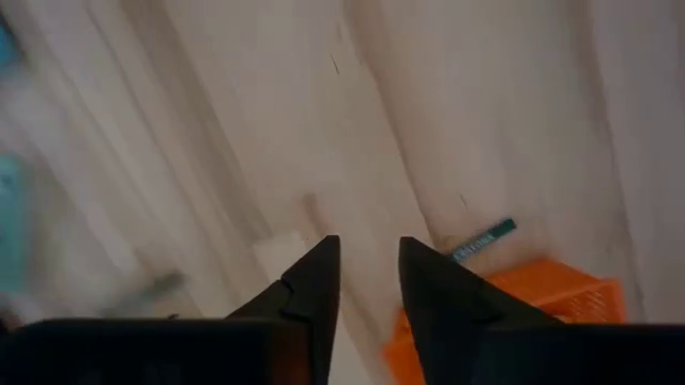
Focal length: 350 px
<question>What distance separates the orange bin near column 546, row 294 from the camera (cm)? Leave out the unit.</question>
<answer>22.1</answer>
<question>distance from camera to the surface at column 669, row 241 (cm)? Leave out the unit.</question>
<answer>26.0</answer>
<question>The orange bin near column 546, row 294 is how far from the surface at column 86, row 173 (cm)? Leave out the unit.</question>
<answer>34.5</answer>
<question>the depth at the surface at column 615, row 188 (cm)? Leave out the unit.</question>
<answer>25.1</answer>
